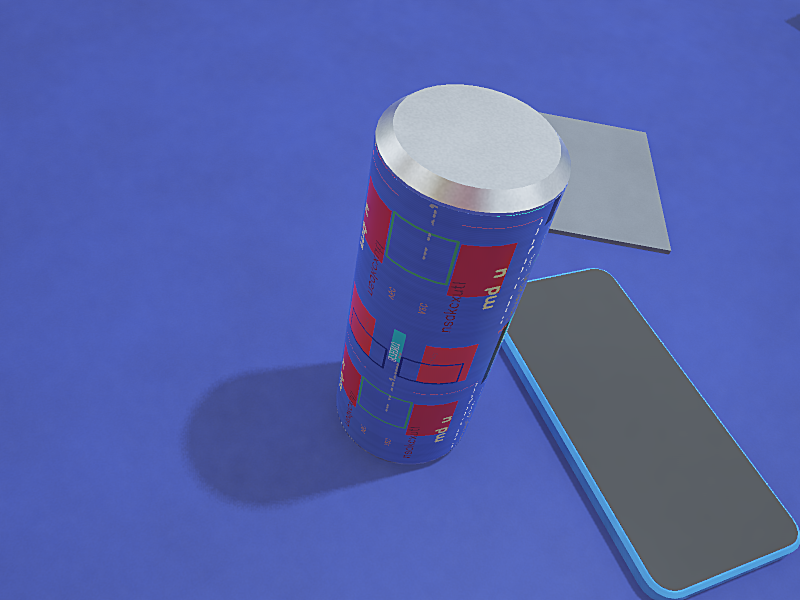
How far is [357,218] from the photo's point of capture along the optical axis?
0.359 meters

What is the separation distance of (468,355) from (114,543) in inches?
5.21

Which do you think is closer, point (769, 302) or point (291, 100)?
point (769, 302)

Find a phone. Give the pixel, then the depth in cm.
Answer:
(643, 439), 28.7 cm

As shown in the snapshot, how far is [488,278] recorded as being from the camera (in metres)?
0.195

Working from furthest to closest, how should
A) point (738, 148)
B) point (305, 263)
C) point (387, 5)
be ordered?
1. point (387, 5)
2. point (738, 148)
3. point (305, 263)

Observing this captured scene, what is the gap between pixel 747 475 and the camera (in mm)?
283

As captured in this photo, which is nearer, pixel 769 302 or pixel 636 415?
pixel 636 415

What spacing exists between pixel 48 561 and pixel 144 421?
0.057 metres

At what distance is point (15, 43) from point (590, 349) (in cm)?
36.0

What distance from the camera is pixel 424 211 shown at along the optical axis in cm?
18.0

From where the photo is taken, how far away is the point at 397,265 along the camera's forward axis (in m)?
0.198

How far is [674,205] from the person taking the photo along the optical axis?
0.405 metres

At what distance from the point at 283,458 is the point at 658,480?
0.466ft

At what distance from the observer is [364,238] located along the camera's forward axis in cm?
20.9

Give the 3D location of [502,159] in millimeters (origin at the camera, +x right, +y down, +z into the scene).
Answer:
(26, -36, 184)

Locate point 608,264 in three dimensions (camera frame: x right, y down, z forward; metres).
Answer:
(0.105, -0.018, 0.364)

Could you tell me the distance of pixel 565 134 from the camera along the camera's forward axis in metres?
0.430
